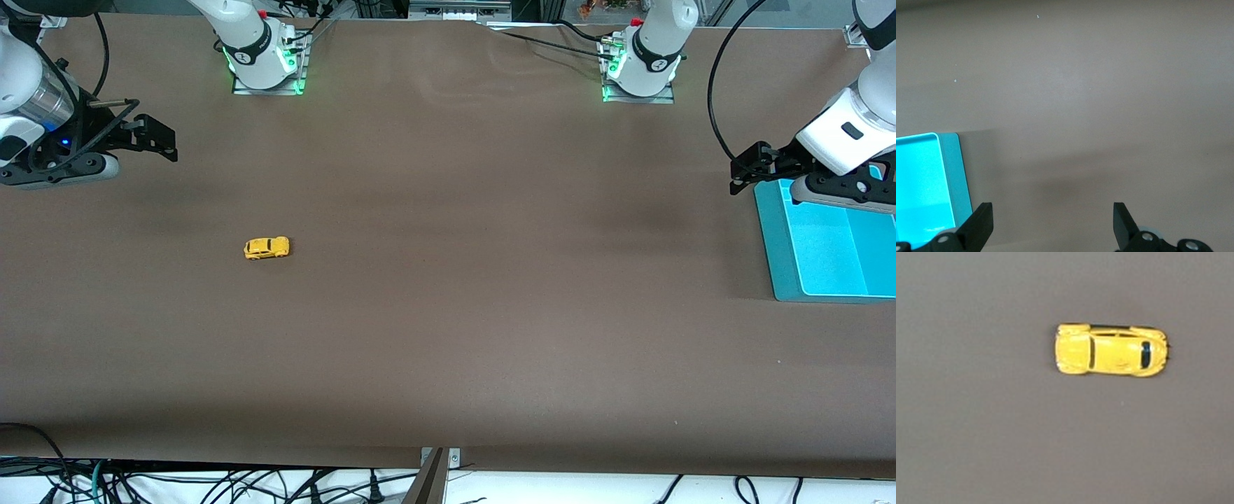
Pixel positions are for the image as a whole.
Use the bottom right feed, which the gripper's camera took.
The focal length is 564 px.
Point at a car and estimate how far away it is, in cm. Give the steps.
Position in the image: (1112, 354)
Endpoints: (1054, 348), (1167, 352)
Apparent size = √((1167 − 1054)² + (352 − 348)²) = 113 px
Real size ≈ 10.7 cm
Depth = focal length × real size ÷ apparent size = 564 × 10.7 ÷ 113 = 53.4 cm
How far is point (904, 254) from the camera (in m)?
0.535
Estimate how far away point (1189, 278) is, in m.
0.533
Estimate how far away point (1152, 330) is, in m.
0.539
